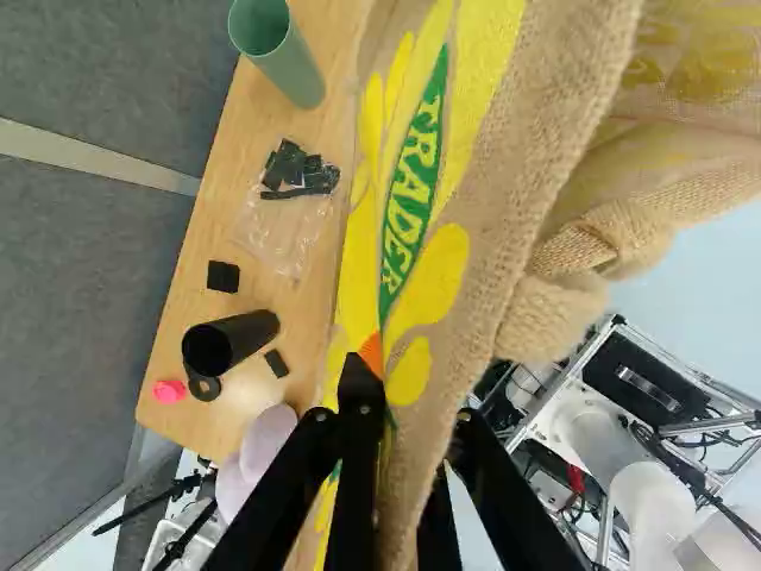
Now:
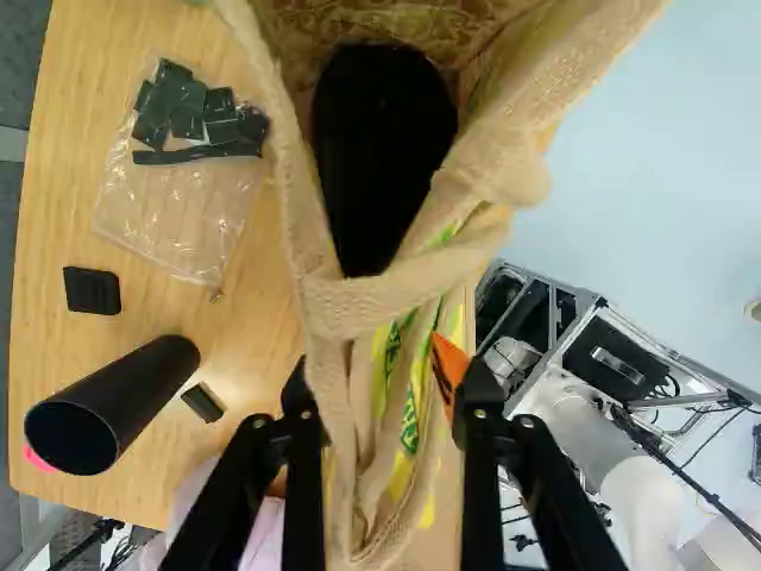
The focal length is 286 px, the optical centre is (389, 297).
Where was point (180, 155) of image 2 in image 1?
[287, 194]
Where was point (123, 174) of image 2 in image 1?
[252, 205]
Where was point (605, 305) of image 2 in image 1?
[623, 322]
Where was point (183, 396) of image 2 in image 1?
[265, 355]
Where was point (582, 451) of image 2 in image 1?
[595, 459]
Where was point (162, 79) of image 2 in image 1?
[282, 150]
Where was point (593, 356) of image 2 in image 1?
[620, 376]
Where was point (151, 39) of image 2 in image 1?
[278, 128]
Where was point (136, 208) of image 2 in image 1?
[257, 226]
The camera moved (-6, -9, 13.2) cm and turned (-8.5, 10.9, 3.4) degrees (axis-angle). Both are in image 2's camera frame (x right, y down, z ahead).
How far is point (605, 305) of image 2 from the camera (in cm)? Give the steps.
Same point in image 1: (623, 322)
Lens distortion: small
Without the rotation = (623, 322) rotated by (8.5, -10.9, -3.4) degrees = (544, 268)
Parallax in x = 544 − 605 = -61 px
Pixels from centre = 544 − 389 = 155 px
Depth = (focal length × move right − pixels from centre × move ahead) / parallax = (286 × (-6) − 155 × 13.2) / (-61) = (-1716 − 2046) / (-61) = -3762 / (-61) = 61.7 cm
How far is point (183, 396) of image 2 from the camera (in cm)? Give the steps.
Same point in image 1: (265, 355)
Lens distortion: small
Without the rotation = (265, 355) rotated by (8.5, -10.9, -3.4) degrees = (200, 325)
Parallax in y = 325 − 396 = -71 px
Pixels from centre = 325 − 297 = 28 px
Depth = (focal length × move down − pixels from centre × move ahead) / parallax = (286 × (-9) − 28 × 13.2) / (-71) = (-2574 − 369.6) / (-71) = -2943.6 / (-71) = 41.5 cm
